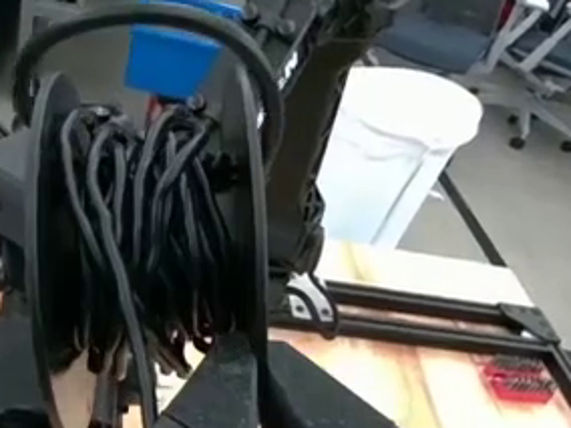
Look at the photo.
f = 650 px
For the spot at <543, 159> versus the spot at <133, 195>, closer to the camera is the spot at <133, 195>.
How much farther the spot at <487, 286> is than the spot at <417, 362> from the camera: 17.4 centimetres.
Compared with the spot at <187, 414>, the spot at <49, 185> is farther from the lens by 4.3 centimetres.
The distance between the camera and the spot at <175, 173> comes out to 12.1 centimetres.
